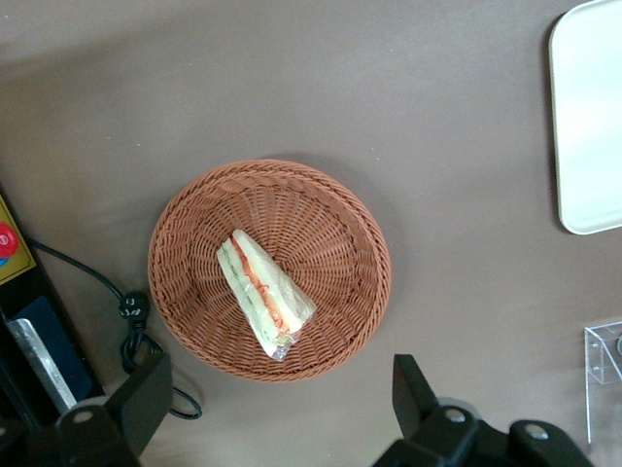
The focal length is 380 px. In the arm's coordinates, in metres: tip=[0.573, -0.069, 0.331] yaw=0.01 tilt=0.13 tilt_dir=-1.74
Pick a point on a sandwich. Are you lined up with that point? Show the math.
Sandwich: at (265, 291)
Spot straight below the gripper: (307, 207)
Gap right in the picture ≈ -0.046 m
Gap up in the picture ≈ -0.079 m
Picture right, in the arm's axes = (cos(yaw), sin(yaw)) = (cos(0.01), sin(0.01)) = (1.000, 0.010)
Picture up, in the arm's axes = (-sin(yaw), cos(yaw)) = (-0.010, 1.000)
Move = gap right × picture right + gap up × picture up = -0.046 × (1.000, 0.010) + (-0.079) × (-0.010, 1.000) = (-0.045, -0.079) m
Goal = tip + move = (0.573, -0.069) + (-0.045, -0.079) = (0.528, -0.148) m
Length of the move = √((-0.045)² + (-0.079)²) = 0.091 m
Lined up (within 0.02 m)? 0.091 ≥ 0.02, so no
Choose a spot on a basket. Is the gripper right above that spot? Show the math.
Basket: at (198, 209)
Spot straight below the gripper: (307, 207)
Gap right in the picture ≈ -0.130 m
Gap up in the picture ≈ 0.001 m
Picture right, in the arm's axes = (cos(yaw), sin(yaw)) = (cos(0.01), sin(0.01)) = (1.000, 0.010)
Picture up, in the arm's axes = (-sin(yaw), cos(yaw)) = (-0.010, 1.000)
Move = gap right × picture right + gap up × picture up = -0.130 × (1.000, 0.010) + 0.001 × (-0.010, 1.000) = (-0.130, 0.000) m
Goal = tip + move = (0.573, -0.069) + (-0.130, 0.000) = (0.443, -0.069) m
Length of the move = √((-0.130)² + 0.000²) = 0.130 m
Lined up (within 0.02 m)? 0.130 ≥ 0.02, so no
